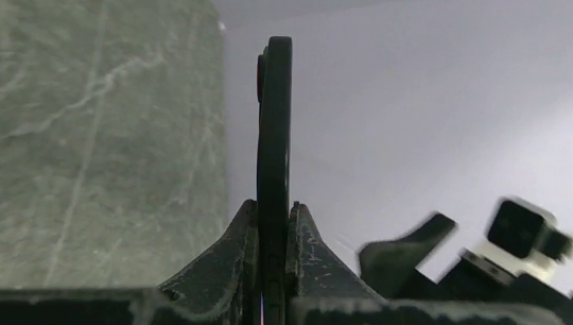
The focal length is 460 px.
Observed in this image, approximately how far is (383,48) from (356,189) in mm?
282

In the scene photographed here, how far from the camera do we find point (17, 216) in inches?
13.84

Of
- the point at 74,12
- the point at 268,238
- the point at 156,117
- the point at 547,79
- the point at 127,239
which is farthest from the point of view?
the point at 547,79

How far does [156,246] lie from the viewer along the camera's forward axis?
558 millimetres

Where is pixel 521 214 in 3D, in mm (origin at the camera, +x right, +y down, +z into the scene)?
(191, 42, 366)

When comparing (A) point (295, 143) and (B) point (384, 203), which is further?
(A) point (295, 143)

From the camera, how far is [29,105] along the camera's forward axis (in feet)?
1.230

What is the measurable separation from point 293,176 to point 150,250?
1.256 ft

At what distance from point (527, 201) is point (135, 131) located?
0.658 metres

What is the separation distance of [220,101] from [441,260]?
490mm

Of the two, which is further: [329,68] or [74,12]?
[329,68]

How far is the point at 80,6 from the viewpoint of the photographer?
0.457 meters

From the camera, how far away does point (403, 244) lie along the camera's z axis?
0.334 meters

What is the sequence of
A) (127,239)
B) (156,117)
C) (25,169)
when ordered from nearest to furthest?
(25,169) < (127,239) < (156,117)

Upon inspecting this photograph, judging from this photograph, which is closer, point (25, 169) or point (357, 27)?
point (25, 169)

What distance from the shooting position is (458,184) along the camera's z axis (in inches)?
32.02

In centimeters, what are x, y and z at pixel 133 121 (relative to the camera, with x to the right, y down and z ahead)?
(-17.7, -4.7, 53.4)

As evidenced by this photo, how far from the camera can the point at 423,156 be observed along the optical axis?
0.834m

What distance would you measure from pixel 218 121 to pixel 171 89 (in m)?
0.188

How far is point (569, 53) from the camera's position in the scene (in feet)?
2.678

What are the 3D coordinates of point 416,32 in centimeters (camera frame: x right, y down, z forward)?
(25.3, -25.3, 87.8)

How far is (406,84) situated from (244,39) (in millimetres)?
344

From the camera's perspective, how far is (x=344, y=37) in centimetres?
90.5
